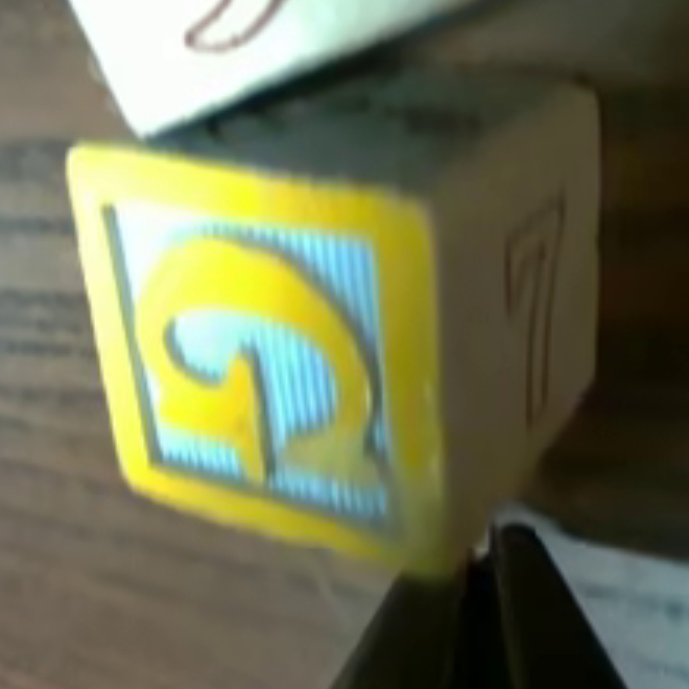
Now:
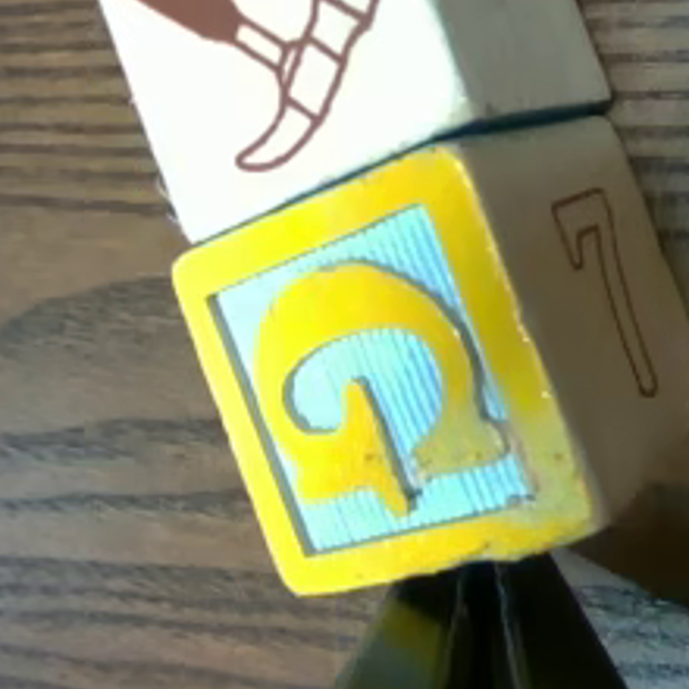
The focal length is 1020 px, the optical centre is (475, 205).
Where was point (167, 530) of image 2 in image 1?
hidden
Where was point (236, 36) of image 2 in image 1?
moved
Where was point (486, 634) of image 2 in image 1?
on the gripper
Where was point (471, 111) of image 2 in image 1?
moved
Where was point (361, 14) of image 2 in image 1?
moved
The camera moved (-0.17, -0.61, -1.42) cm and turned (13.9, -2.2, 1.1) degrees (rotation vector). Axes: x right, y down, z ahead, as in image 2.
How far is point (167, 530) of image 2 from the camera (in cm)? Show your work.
Same point in image 1: hidden, so can't triangulate
Depth ≈ 13.1 cm
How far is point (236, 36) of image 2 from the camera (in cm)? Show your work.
Same point in image 1: it moved, so can't triangulate
Depth ≈ 7.7 cm
